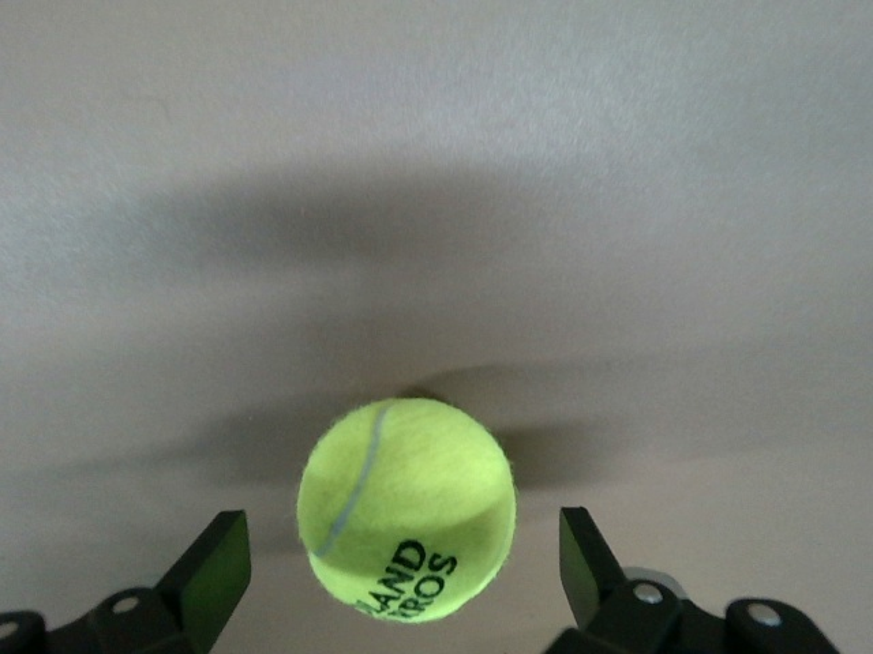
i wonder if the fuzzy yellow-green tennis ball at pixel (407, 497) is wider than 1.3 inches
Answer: yes
